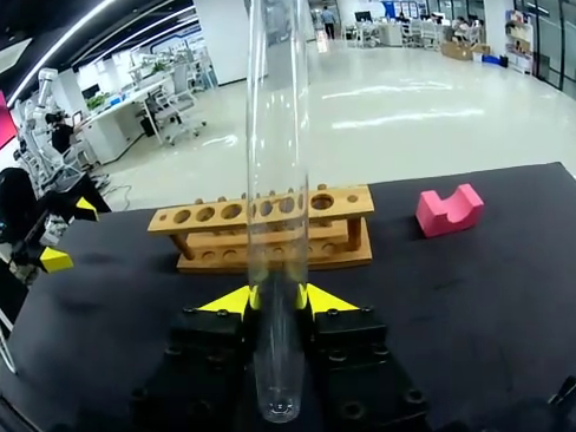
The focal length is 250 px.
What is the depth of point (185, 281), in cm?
28.8
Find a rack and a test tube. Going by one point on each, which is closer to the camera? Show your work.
Rack: pixel (233, 211), depth ≈ 25.2 cm
Test tube: pixel (279, 158), depth ≈ 8.2 cm
Compare the depths: 8.2 < 25.2
Answer: test tube
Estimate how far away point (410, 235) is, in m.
0.28
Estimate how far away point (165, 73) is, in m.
3.66
